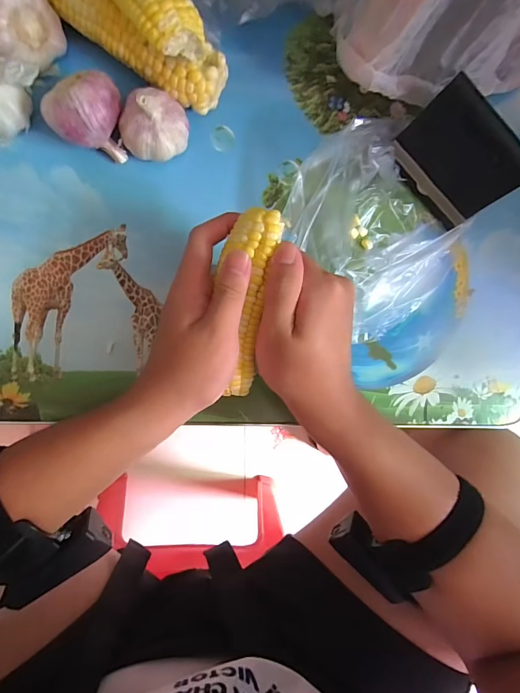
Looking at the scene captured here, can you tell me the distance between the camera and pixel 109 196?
297mm

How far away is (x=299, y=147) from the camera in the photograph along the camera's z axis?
324 millimetres

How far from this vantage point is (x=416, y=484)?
249 millimetres

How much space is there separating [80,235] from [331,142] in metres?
0.216

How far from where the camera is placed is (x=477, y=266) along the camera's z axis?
0.358m

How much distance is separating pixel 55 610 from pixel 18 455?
0.647 feet

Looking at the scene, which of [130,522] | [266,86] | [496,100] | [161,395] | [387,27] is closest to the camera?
[161,395]

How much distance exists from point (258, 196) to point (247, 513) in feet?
2.288

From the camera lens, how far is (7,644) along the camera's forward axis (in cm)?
28.6

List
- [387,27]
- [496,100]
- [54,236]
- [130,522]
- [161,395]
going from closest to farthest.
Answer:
[161,395] → [387,27] → [54,236] → [496,100] → [130,522]

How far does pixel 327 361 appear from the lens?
233 millimetres

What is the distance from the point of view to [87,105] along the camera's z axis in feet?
0.813

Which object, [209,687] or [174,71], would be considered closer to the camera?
[209,687]

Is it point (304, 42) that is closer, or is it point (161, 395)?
point (161, 395)

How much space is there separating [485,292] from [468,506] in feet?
0.667

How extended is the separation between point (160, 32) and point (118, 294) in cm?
17.6

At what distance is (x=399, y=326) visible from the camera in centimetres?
34.0

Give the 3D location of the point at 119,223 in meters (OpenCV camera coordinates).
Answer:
(-0.114, -0.101, 0.298)

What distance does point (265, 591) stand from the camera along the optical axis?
380 millimetres

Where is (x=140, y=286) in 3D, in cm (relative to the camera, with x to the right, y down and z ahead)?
(-9.8, -4.9, 30.1)

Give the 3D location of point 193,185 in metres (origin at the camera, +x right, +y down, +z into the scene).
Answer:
(-0.056, -0.135, 0.307)

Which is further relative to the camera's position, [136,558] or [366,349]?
[136,558]

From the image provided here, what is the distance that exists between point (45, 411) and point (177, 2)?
296 mm
